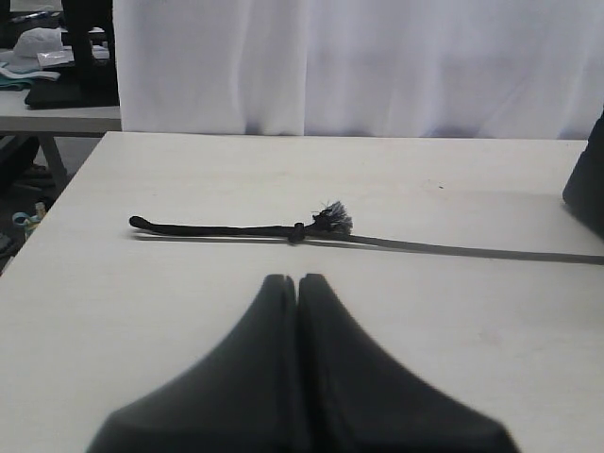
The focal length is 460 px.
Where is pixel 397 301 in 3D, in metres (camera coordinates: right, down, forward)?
(0.082, 0.081, 0.392)

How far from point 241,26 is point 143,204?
0.259 m

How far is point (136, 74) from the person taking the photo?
621 millimetres

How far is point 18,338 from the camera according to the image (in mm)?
345

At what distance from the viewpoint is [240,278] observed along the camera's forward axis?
1.352 ft

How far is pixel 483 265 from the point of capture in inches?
17.43

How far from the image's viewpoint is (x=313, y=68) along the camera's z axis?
64.0 cm

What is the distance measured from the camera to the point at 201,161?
0.602 metres

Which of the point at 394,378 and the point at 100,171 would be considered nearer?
the point at 394,378

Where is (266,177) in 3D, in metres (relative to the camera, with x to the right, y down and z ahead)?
(-0.042, -0.034, 0.575)

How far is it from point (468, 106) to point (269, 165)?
1.052 feet

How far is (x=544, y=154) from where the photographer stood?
0.663 meters

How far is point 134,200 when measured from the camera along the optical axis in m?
0.514

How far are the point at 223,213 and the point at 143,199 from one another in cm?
9.3

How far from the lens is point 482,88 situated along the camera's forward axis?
0.684 meters

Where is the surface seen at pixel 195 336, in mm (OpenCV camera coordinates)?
(-79, 99, 354)

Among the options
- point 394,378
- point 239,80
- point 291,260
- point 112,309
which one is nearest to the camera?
point 394,378

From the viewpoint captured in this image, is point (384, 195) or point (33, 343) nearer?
point (33, 343)

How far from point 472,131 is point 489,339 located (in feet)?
1.423

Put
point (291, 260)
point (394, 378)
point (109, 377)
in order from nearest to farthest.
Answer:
1. point (394, 378)
2. point (109, 377)
3. point (291, 260)

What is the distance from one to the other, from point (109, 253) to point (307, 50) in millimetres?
366

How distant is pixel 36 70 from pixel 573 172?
2.731 ft

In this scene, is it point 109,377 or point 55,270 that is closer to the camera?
point 109,377
